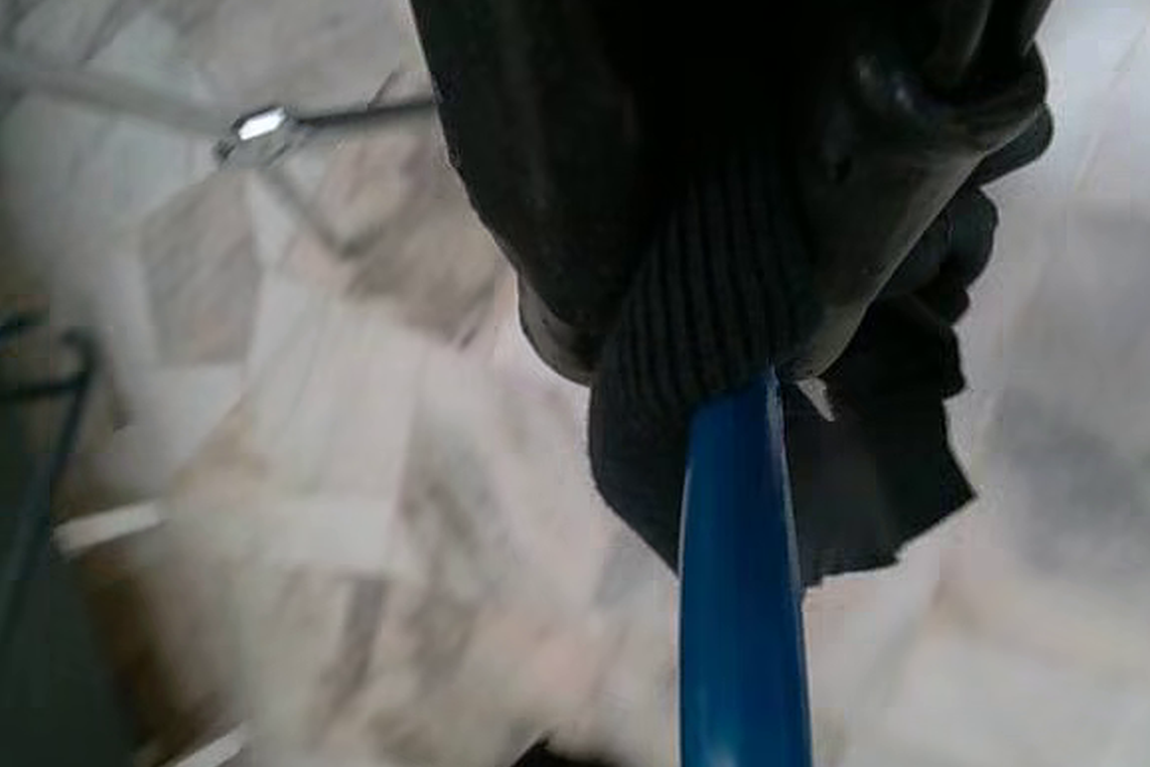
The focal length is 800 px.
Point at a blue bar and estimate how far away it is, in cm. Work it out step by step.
Location: (743, 668)
Opposite edges: (681, 640), (800, 633)
Size in pixels = sqrt((800 - 681)^2 + (640 - 633)^2) = 119 px
Physical size: about 1.0 cm
Distance = focal length * physical size / size in pixels = 800 * 1.0 / 119 = 6.7 cm
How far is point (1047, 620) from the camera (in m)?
0.788
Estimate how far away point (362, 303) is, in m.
1.050
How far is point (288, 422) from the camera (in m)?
1.133
